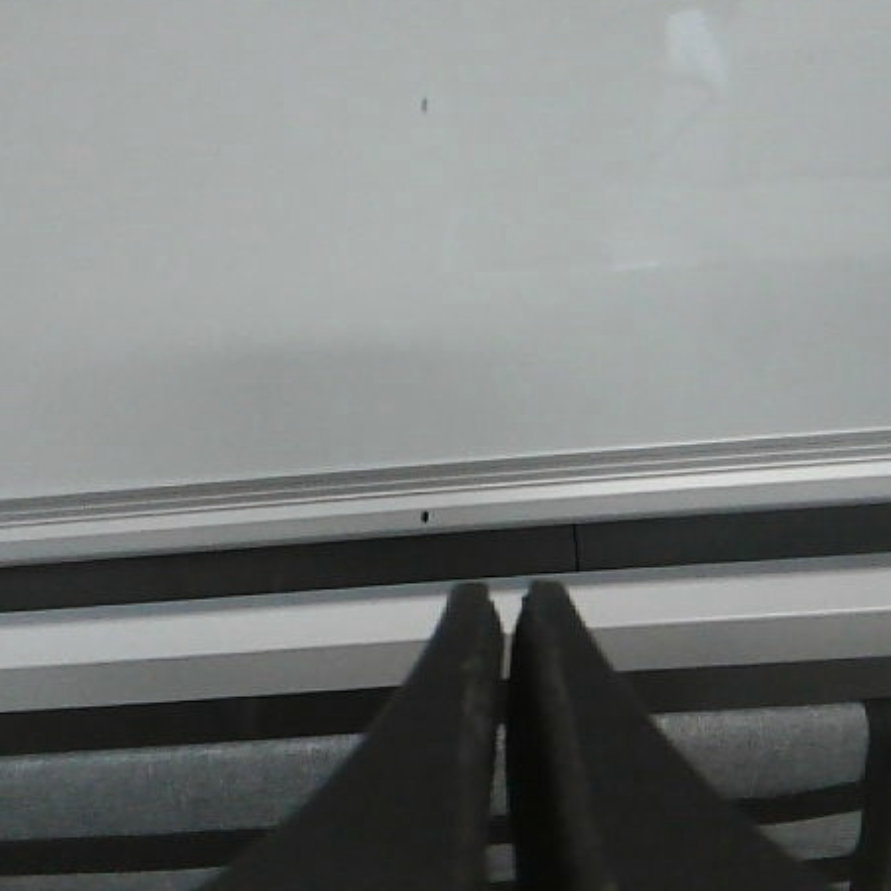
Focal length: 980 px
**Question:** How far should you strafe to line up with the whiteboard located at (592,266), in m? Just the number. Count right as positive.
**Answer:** 0.018

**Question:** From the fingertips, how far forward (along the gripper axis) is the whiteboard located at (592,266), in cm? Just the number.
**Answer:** 8.6

